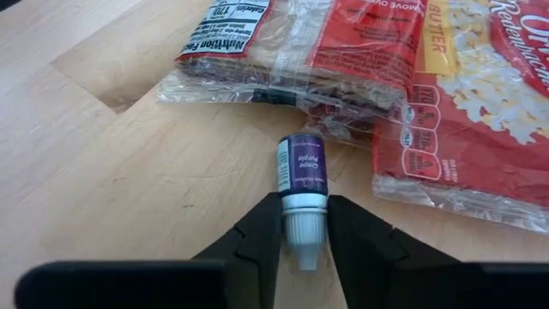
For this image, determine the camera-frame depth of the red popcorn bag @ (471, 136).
10.2 centimeters
